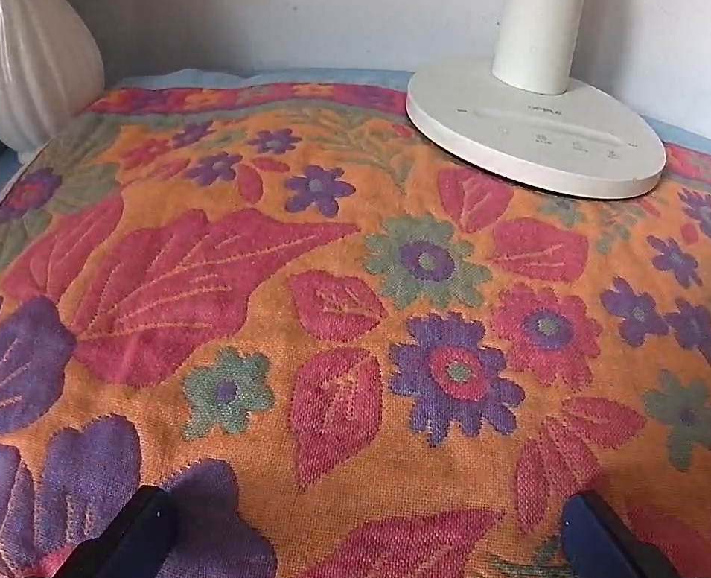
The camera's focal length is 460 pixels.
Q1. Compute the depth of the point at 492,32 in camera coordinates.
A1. Close to 28.9 cm.

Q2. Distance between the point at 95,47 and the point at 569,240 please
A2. Straight line: 31.2 cm.

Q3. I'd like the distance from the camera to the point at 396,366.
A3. It's 12.6 cm away.

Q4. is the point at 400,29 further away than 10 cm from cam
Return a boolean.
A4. true

